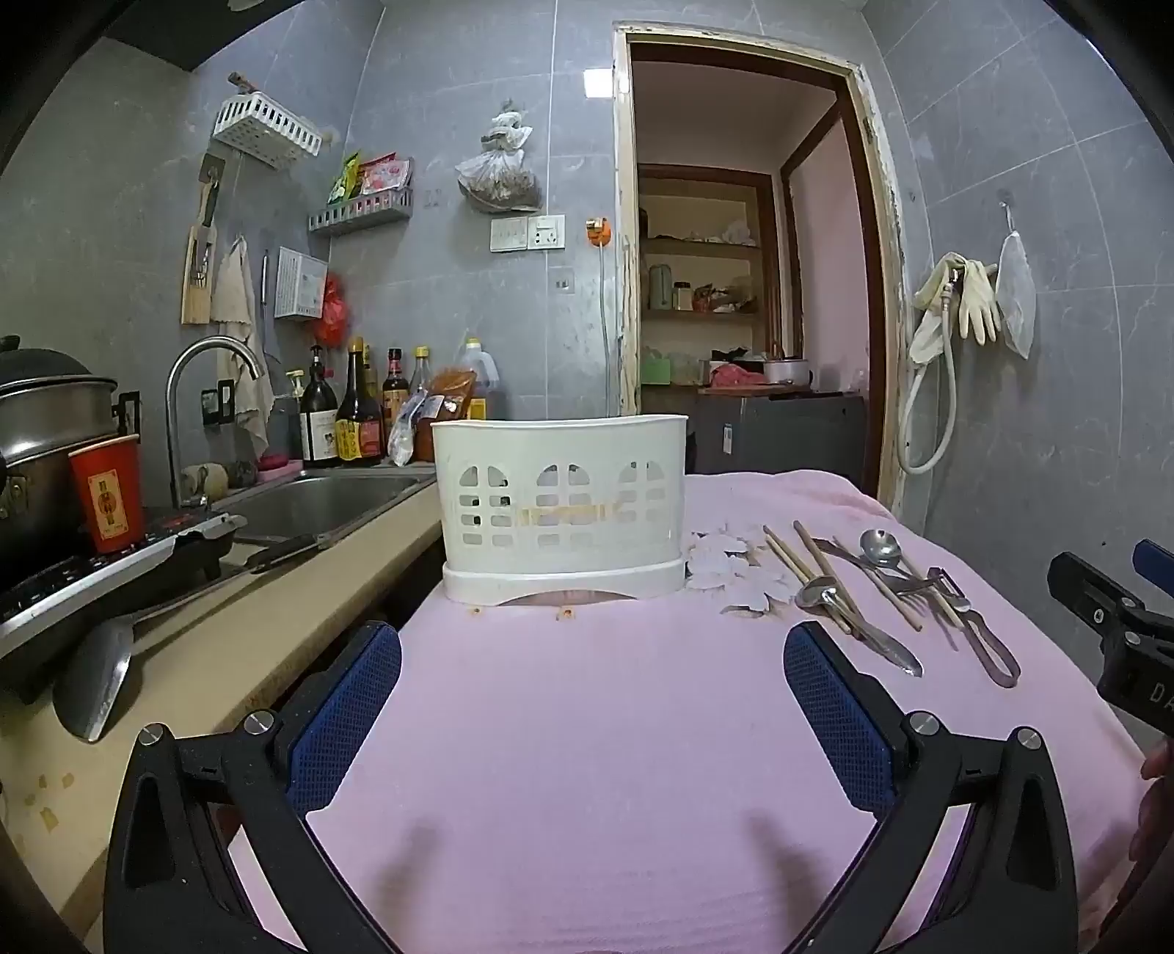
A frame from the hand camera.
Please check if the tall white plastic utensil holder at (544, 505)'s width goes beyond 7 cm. yes
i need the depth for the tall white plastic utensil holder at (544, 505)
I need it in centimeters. The depth is 30.1 cm.
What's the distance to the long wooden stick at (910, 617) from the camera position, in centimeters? Around 25.6 cm.
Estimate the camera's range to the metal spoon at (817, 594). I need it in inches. Depth: 11.8 in.
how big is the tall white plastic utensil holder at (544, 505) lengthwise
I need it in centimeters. I'd put the tall white plastic utensil holder at (544, 505) at 17.6 cm.
